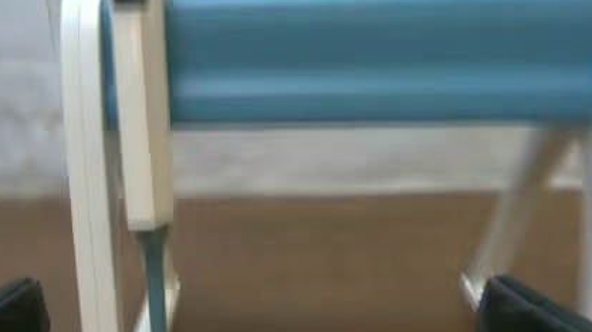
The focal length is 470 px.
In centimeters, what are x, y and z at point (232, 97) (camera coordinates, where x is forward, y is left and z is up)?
(24.1, 3.4, 3.6)

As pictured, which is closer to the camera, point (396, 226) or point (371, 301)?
point (371, 301)

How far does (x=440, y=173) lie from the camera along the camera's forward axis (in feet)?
1.973

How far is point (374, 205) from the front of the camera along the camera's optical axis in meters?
0.571

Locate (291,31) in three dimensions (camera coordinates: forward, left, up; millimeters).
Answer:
(234, 2, 69)

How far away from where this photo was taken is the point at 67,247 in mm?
487

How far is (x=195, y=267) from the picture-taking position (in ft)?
1.522

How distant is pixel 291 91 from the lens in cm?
24.1

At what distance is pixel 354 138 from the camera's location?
22.63 inches

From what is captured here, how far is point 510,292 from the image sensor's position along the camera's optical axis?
0.093 meters

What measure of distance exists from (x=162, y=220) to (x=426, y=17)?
168 mm

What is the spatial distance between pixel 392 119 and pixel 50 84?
1.447ft

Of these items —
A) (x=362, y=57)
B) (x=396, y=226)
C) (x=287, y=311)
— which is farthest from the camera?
(x=396, y=226)

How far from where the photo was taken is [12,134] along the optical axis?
0.541 meters

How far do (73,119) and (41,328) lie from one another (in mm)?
165

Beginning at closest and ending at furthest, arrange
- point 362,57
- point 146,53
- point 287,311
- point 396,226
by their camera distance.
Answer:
point 146,53
point 362,57
point 287,311
point 396,226

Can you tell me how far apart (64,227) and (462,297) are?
1.392ft

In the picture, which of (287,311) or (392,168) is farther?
(392,168)

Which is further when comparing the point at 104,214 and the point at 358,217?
the point at 358,217

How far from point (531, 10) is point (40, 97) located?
1.673 feet

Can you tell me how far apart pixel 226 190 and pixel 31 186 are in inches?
9.78

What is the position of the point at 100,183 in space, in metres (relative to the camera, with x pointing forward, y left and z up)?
(0.244, 0.106, -0.010)

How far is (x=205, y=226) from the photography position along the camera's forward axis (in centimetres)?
52.6
